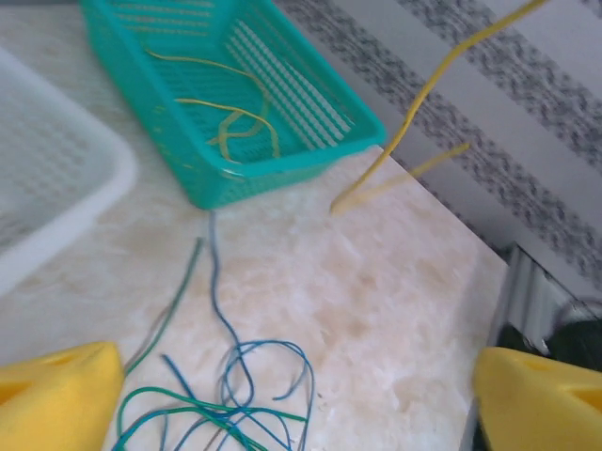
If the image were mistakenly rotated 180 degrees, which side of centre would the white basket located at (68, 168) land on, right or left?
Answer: Right.
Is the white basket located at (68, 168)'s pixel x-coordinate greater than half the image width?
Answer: No.
